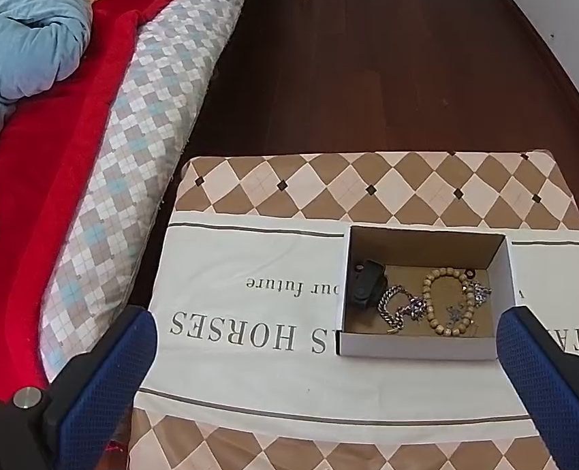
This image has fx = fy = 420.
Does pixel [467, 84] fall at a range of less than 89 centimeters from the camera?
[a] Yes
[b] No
b
